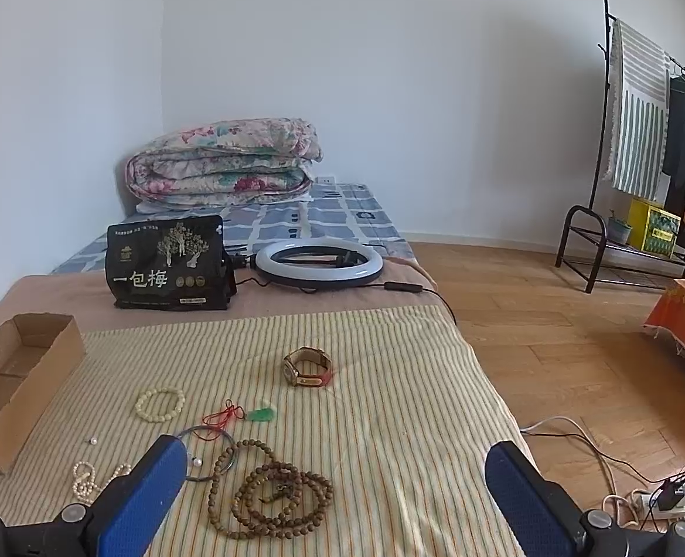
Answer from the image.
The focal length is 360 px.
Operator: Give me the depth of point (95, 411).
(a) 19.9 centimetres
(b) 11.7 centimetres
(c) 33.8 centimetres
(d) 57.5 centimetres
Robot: (c)
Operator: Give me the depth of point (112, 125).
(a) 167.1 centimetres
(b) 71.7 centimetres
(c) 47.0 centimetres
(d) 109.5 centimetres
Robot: (d)
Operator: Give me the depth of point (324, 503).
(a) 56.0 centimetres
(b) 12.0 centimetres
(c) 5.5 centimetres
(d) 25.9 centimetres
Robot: (d)
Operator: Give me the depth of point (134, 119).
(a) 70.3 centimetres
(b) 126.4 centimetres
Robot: (b)
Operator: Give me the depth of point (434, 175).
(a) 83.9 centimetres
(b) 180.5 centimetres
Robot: (b)
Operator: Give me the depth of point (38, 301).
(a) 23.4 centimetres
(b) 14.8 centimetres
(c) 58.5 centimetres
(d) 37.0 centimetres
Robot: (c)
